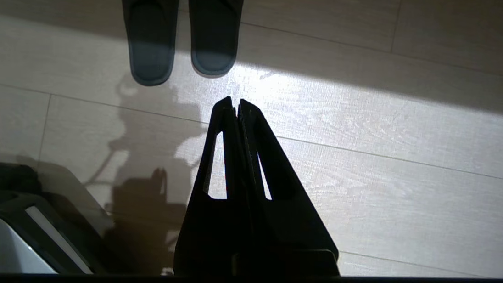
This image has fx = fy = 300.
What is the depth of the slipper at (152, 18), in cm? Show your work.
Actual span ≈ 9.4 cm
Edges: (124, 18), (176, 18)
Apparent span = 176 − 124 = 52 px
Depth = focal length × actual span ÷ apparent span = 300 × 9.4 ÷ 52 = 54.2 cm
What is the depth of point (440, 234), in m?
0.572
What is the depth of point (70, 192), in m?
0.546
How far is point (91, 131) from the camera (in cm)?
54.5
